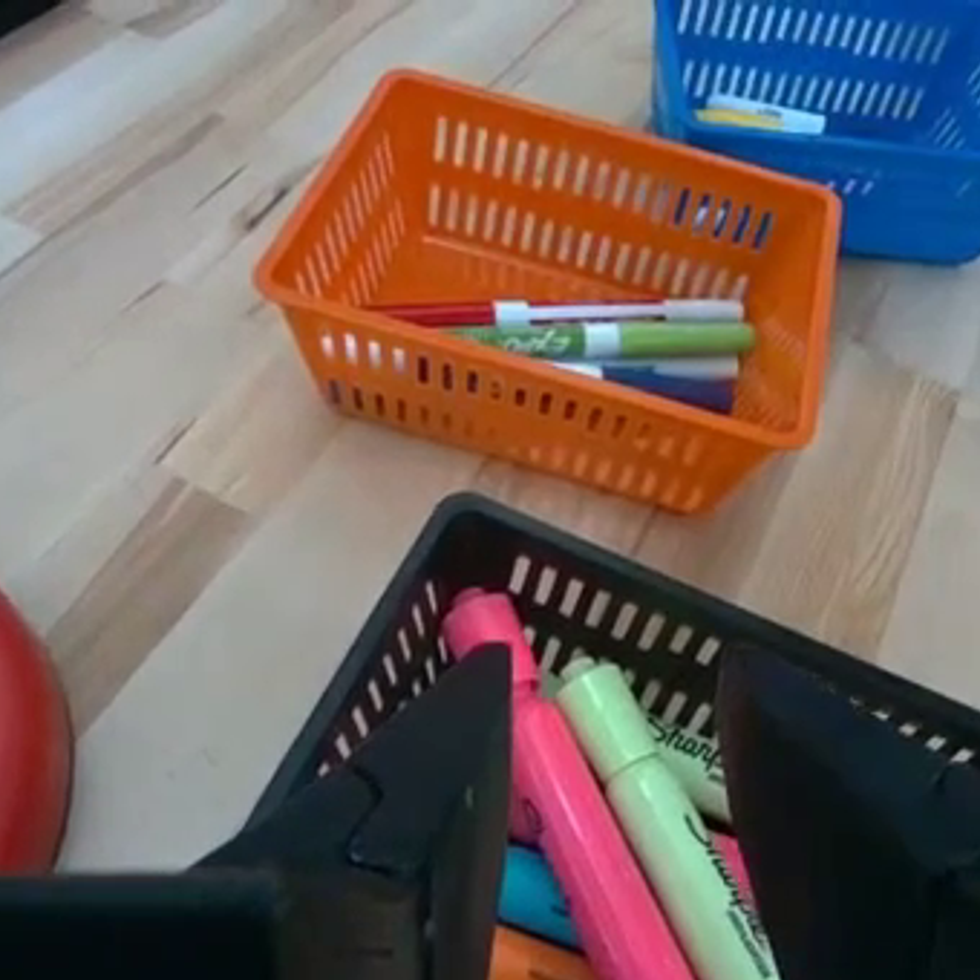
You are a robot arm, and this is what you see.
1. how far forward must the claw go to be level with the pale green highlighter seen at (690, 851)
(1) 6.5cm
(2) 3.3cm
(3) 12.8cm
1
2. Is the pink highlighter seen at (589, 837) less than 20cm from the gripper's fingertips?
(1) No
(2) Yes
2
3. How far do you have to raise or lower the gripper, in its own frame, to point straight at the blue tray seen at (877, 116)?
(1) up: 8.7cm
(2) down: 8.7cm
1
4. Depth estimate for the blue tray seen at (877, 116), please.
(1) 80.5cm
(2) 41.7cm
2
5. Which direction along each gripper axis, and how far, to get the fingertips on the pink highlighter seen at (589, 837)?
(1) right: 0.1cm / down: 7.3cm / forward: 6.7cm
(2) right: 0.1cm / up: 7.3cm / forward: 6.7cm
1
